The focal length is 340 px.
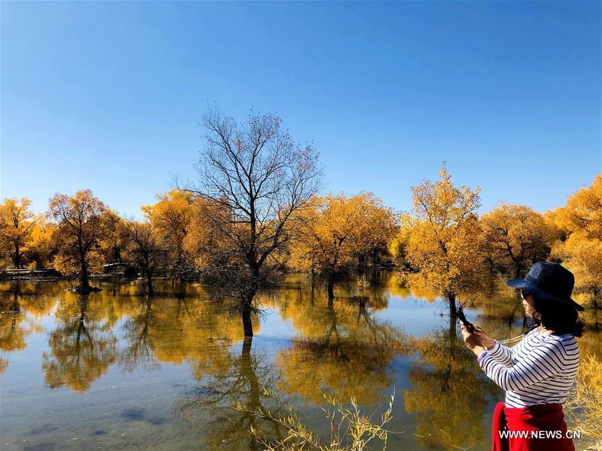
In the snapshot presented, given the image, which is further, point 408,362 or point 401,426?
point 408,362

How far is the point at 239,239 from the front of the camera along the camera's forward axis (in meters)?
14.6

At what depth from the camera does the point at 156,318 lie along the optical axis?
20.0 m

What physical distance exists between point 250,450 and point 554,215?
55301 mm

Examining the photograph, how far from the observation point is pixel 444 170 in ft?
62.0

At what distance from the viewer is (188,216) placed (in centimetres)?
4362

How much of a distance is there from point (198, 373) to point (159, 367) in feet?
5.58

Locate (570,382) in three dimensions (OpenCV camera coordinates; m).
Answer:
(1.72, 1.00, 2.19)

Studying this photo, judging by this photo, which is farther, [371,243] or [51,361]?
[371,243]

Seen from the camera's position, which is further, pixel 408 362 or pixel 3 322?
pixel 3 322

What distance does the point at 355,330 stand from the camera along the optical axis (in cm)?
1773

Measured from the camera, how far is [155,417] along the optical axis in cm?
854

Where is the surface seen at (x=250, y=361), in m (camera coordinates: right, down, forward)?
(-1.91, 5.09, 12.84)

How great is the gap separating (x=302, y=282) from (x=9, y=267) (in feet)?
138

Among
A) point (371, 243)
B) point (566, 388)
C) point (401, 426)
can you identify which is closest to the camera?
point (566, 388)

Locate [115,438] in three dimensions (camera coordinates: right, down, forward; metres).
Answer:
(-4.10, 4.72, 7.57)

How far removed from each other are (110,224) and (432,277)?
101ft

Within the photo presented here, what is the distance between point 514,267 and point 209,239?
36.3 meters

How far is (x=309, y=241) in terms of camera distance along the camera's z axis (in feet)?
83.1

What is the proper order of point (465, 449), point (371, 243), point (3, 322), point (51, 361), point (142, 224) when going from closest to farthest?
point (465, 449) → point (51, 361) → point (3, 322) → point (371, 243) → point (142, 224)

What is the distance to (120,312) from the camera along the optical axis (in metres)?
21.7

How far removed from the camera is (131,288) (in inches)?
1339

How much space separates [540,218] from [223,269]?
141ft
